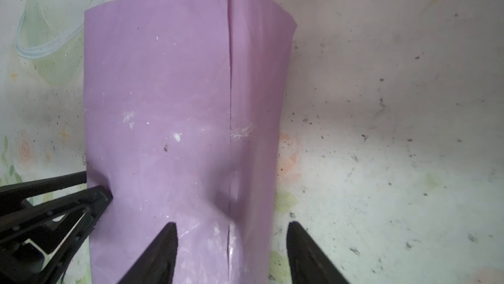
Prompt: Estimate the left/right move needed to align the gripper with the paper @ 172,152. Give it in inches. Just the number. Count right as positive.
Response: -1.4

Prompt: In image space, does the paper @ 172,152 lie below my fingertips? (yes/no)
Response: no

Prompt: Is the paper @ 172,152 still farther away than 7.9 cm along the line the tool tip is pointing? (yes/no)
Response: no

